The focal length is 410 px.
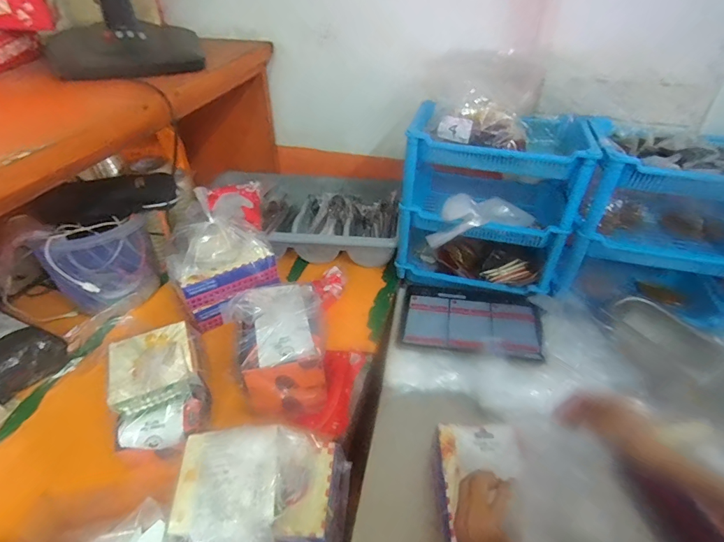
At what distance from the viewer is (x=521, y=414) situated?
1.987 feet

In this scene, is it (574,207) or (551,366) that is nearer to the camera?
(551,366)

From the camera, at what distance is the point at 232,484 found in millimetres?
424

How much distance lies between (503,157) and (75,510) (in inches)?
31.04

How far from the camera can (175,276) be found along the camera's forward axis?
71.6 centimetres

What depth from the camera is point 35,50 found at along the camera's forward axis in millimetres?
662

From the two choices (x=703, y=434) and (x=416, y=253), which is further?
(x=416, y=253)

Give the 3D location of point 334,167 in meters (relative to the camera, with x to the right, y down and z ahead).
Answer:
(-0.071, -0.266, 1.051)

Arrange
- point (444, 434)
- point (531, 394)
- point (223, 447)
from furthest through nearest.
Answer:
1. point (531, 394)
2. point (444, 434)
3. point (223, 447)

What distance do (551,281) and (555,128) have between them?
0.282 metres

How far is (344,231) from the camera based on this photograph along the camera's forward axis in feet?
2.974

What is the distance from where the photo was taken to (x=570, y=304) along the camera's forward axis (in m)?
0.719

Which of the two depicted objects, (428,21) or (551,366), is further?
(428,21)

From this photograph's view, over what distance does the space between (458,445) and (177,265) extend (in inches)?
21.38

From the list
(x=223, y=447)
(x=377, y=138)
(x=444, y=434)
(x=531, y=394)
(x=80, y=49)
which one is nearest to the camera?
(x=223, y=447)

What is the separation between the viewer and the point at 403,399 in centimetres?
63.4

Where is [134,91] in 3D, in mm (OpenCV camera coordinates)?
(-431, -341, 771)

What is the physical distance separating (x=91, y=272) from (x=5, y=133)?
0.909 feet

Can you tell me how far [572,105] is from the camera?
0.776 meters

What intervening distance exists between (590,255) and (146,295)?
0.828 metres

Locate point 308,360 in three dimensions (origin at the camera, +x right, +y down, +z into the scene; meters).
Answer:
(-0.073, 0.123, 0.556)

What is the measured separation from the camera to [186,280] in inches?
28.26

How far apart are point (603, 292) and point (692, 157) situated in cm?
27.9
